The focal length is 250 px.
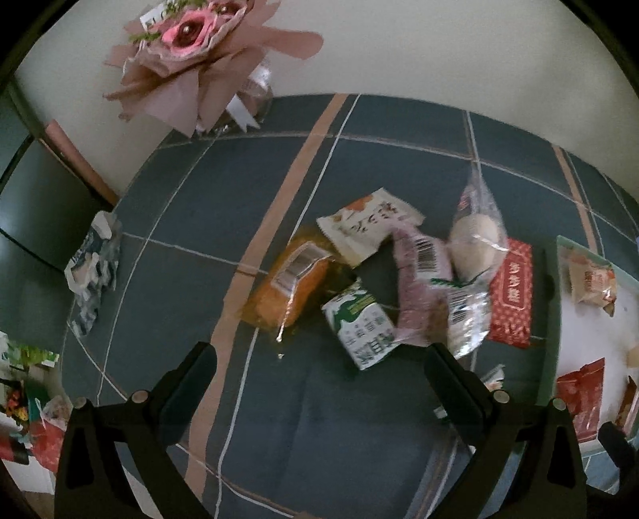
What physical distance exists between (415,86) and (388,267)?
1.240 ft

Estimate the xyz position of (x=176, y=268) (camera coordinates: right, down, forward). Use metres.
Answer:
(-0.186, -0.006, 0.285)

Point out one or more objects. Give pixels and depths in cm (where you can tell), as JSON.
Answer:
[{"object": "pink bouquet", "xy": [195, 52]}, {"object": "round bun", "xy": [475, 235], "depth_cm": 16.5}]

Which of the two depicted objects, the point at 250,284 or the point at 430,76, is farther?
the point at 430,76

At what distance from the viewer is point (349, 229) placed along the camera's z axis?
23.4cm

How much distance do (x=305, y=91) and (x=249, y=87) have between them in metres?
0.176

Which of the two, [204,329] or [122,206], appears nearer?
[204,329]

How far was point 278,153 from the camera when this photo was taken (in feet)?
1.123

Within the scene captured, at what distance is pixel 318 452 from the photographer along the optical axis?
176 mm

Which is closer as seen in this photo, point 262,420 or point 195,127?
point 262,420

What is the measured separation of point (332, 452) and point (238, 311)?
16.7 centimetres

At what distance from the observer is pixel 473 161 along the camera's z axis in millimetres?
277

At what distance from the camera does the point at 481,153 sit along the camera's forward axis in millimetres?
281

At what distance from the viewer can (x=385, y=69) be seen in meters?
0.325

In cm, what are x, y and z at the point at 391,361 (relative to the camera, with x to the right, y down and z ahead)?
(6.4, 7.7, 20.0)

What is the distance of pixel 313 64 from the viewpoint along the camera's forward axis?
0.351 meters

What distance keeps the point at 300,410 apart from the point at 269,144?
1.235 ft

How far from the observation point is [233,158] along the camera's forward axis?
14.16 inches
